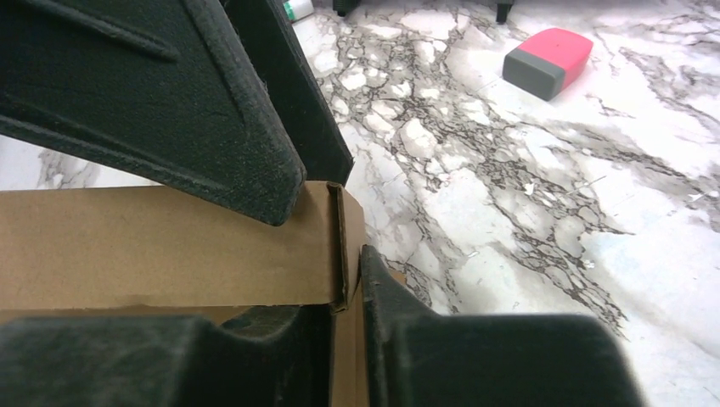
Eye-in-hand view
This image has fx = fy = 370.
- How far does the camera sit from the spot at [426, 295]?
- 8.0in or so.
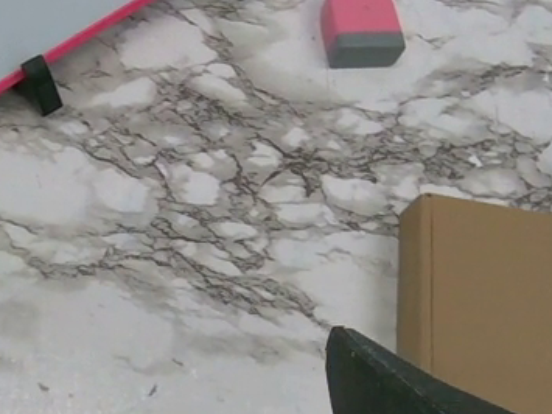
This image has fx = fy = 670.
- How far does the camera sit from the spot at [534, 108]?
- 18.4in or so.
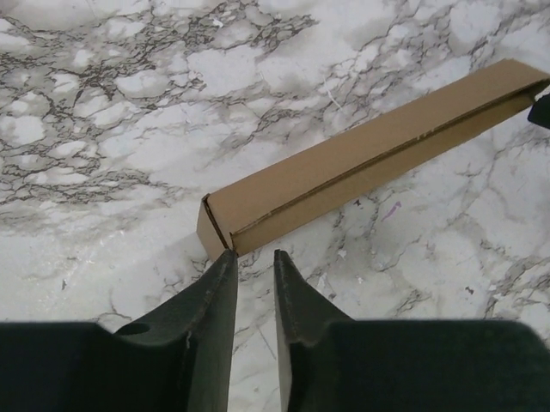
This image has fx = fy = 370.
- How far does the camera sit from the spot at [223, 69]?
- 12.3in or so.
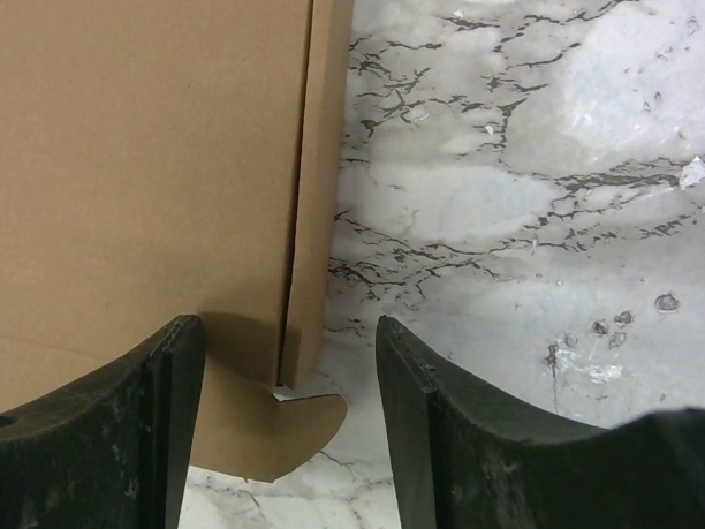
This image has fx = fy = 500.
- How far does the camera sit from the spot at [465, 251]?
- 6.5in or so.
